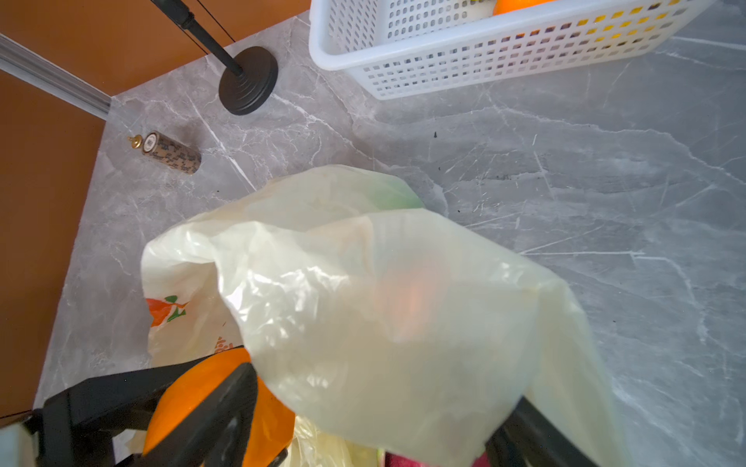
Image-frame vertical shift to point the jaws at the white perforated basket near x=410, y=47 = Up.
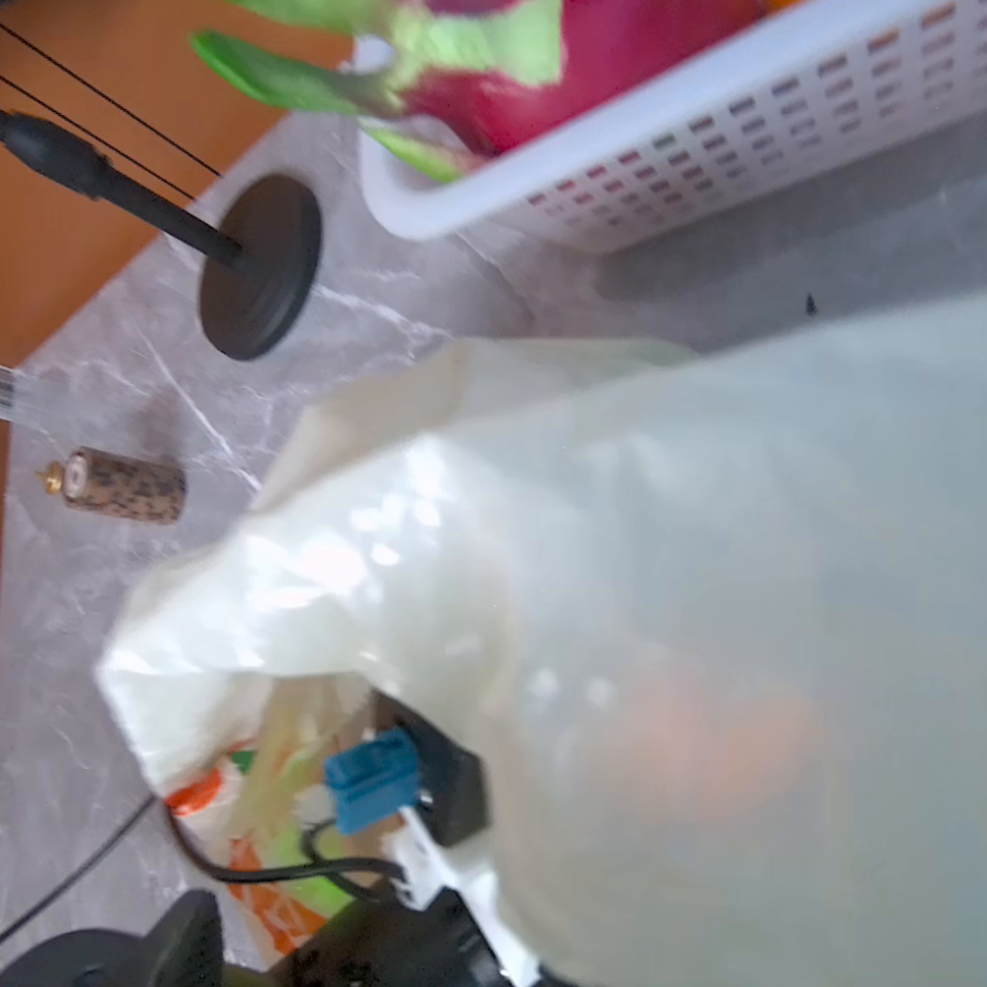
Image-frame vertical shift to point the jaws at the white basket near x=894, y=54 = Up.
